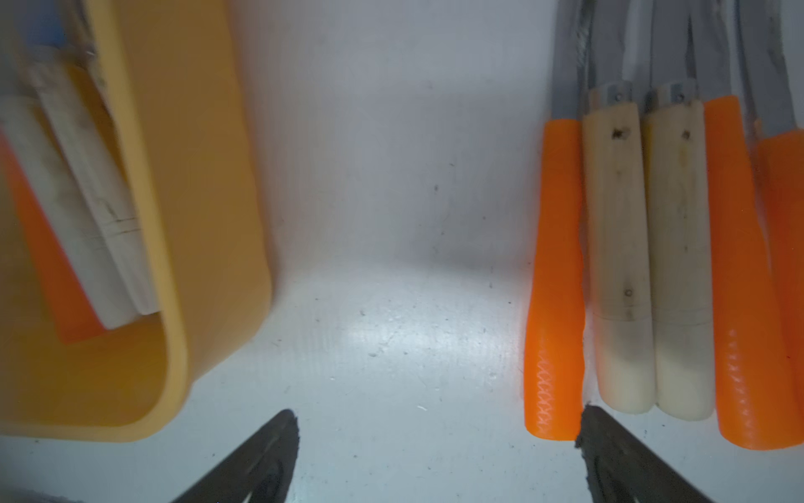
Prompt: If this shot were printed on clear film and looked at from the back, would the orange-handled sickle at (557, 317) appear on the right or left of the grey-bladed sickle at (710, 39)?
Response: right

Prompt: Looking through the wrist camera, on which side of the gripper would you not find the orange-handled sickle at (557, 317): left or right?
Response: left

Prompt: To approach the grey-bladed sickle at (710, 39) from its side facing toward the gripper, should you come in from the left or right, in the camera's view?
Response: left

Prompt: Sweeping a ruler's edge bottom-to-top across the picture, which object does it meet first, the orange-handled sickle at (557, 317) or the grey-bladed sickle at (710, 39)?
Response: the orange-handled sickle

